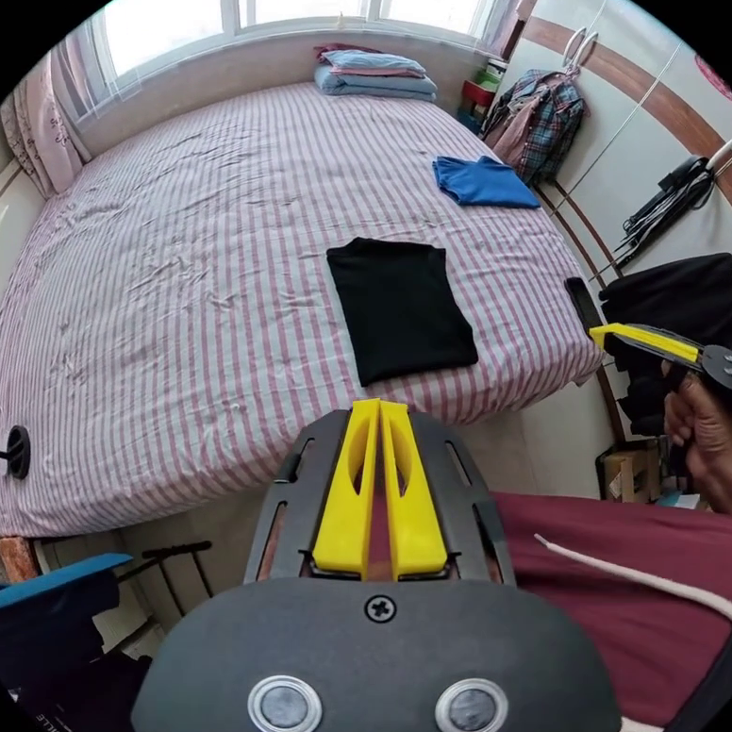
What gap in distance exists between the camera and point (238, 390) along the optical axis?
500mm

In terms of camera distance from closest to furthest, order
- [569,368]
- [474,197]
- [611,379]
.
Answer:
1. [569,368]
2. [474,197]
3. [611,379]

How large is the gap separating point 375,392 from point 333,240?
1.335 ft

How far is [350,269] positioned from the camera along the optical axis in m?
0.592

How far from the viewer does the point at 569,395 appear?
122.0cm

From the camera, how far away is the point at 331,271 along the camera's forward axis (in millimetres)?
592

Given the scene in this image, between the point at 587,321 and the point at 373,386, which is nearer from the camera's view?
the point at 373,386

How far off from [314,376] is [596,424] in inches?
63.81

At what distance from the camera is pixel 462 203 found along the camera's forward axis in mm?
712

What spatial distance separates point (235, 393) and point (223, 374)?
2.07 inches

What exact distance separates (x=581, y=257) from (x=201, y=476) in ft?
6.374

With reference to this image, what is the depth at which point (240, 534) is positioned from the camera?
2.888 ft

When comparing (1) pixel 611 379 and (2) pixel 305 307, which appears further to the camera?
(1) pixel 611 379

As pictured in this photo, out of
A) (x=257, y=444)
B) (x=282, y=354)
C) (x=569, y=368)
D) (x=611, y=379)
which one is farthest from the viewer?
(x=611, y=379)

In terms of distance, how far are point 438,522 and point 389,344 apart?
465 millimetres

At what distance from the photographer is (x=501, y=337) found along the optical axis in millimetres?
573

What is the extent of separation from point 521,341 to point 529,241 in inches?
14.82

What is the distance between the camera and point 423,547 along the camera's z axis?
2.30 inches

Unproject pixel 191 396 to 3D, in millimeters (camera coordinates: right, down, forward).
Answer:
(-371, 54, 491)

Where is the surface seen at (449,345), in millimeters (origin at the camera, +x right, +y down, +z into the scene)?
(169, -44, 526)

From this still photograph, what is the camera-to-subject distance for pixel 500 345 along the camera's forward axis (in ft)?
1.858

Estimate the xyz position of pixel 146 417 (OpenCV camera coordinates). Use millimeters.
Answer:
(-489, 96, 466)

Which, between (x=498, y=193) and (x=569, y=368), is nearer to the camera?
(x=569, y=368)
